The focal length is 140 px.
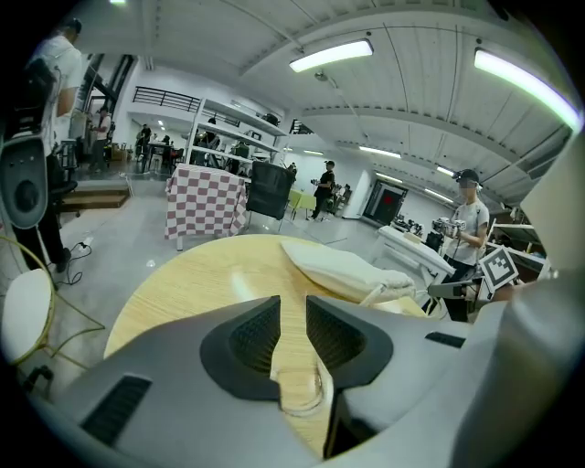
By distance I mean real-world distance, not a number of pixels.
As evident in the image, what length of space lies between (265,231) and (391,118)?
10.557 feet

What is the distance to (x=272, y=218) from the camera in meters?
2.94

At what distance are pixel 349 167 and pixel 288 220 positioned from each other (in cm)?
378.4

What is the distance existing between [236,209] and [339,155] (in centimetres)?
537.4

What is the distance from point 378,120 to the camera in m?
2.34

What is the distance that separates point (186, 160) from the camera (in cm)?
177.8

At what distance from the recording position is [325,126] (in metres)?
3.72

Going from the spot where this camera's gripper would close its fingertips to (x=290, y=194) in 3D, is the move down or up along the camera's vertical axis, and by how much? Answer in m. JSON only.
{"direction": "up", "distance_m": 0.926}

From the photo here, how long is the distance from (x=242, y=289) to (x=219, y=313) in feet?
0.46

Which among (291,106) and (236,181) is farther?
(291,106)

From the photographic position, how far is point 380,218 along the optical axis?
509.3 centimetres

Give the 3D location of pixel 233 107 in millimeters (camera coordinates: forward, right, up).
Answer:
(1808, -1035, 2135)

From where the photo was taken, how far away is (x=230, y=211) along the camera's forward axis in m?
1.31

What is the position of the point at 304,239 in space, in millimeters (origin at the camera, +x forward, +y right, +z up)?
(2478, 208, -156)

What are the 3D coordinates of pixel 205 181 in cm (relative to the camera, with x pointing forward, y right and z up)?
(102.6, -75.0, 41.8)

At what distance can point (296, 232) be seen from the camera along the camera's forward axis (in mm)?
2653

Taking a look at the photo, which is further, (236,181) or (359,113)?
(359,113)

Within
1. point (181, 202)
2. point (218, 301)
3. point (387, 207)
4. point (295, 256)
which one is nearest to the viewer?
point (218, 301)

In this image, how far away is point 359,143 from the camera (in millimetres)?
4098

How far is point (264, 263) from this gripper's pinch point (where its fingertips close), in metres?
0.18

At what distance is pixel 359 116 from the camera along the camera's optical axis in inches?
91.18

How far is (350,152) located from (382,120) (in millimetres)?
2634

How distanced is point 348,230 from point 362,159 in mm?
3008

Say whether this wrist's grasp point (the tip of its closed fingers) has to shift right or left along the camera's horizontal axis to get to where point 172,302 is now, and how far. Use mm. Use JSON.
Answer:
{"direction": "left", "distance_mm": 164}

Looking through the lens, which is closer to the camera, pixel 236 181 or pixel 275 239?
pixel 275 239

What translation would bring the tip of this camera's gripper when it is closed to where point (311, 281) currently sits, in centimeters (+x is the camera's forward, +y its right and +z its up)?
(16.6, 2.9, -5.2)

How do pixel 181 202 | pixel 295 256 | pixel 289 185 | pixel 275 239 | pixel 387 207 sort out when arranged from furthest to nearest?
1. pixel 387 207
2. pixel 289 185
3. pixel 181 202
4. pixel 275 239
5. pixel 295 256
